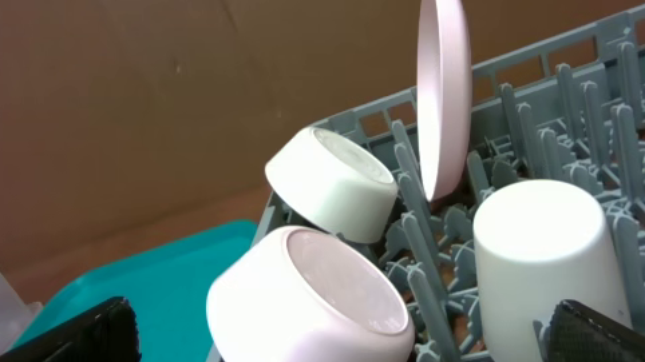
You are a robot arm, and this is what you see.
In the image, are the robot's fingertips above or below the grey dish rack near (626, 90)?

Below.

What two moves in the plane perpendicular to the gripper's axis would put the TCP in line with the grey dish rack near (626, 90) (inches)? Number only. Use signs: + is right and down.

(10.4, 1.3)

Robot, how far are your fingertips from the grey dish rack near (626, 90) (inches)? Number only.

16.6

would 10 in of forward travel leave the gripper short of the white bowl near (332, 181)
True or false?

False.

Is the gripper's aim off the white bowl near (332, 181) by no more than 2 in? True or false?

False.

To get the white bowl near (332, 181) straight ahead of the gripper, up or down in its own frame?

down

